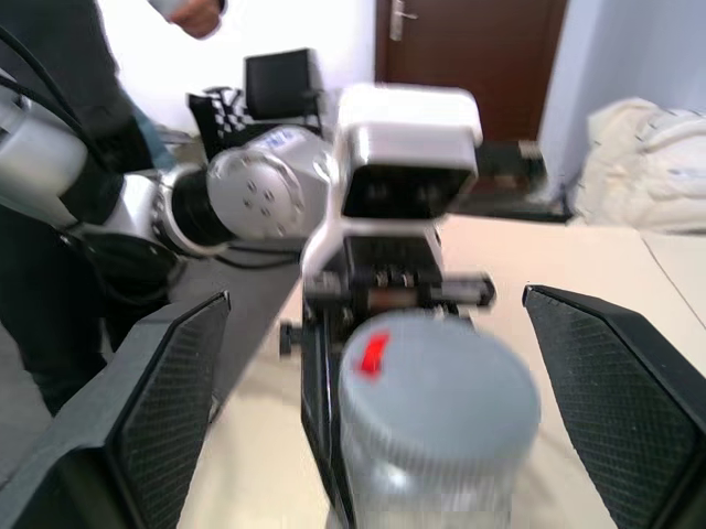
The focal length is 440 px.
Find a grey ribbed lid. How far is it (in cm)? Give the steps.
Position in the image: (452, 397)
Endpoints: (340, 383), (536, 392)
Span in the image = √((536 − 340)² + (392 − 383)²) = 196 px
Physical span ≈ 4.5 cm
Distance = focal length × physical span / span in the image = 440 × 4.5 / 196 = 10.1 cm
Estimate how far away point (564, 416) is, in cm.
8.7
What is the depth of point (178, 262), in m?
0.337
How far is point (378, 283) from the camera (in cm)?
15.9
